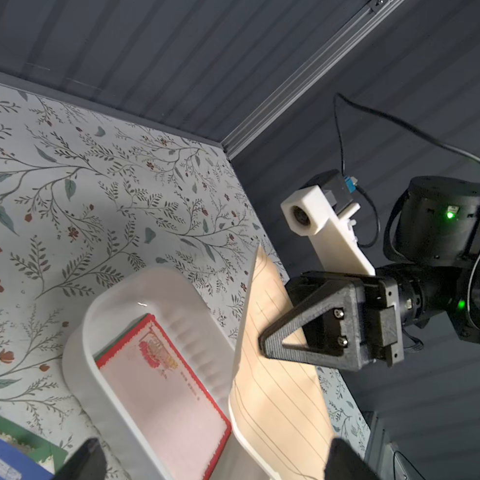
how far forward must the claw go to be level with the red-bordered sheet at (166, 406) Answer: Something like 19.3 cm.
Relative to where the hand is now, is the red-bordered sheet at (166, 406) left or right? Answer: Hmm, left.
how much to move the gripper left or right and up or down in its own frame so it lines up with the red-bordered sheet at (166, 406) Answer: It's 5.1 cm left and 19.9 cm down in the gripper's frame.
